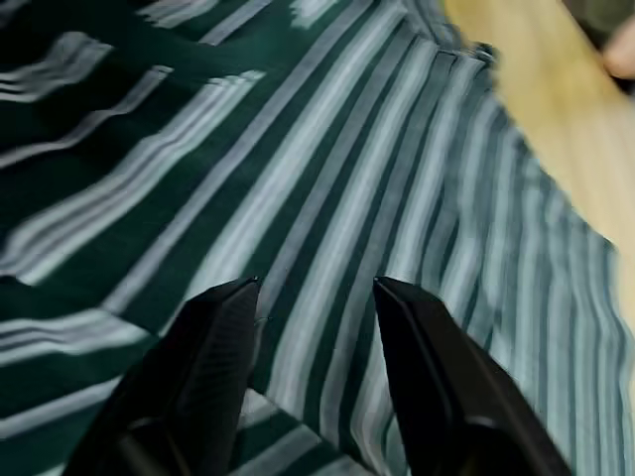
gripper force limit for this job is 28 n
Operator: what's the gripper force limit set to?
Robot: 28 n
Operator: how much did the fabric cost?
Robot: i can't tell what the fabric cost from a photo.
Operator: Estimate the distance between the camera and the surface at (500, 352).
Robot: About 17.9cm.
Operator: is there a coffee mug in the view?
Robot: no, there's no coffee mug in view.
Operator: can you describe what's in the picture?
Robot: a dark green and pale striped piece of fabric is spread over a light wooden-looking surface, with two black gripper fingers reaching in from the bottom.
